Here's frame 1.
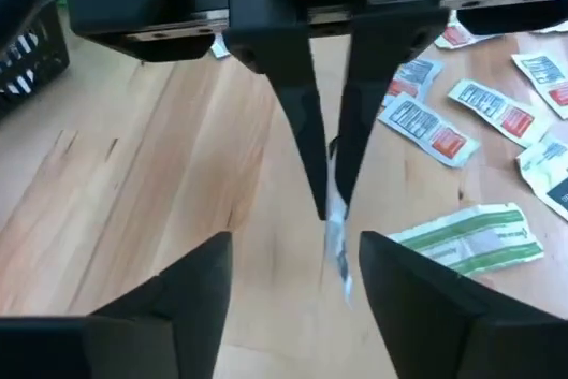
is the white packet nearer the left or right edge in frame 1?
right
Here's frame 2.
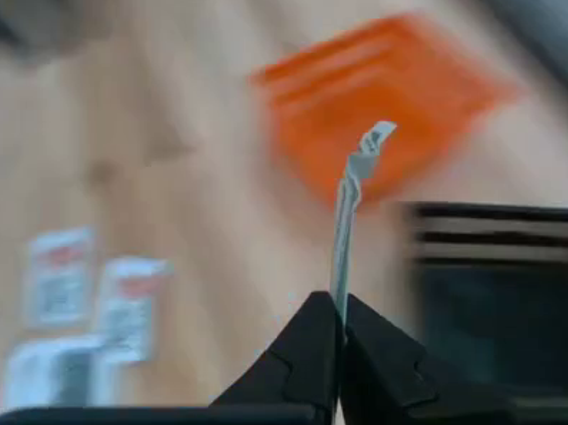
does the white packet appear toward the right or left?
left
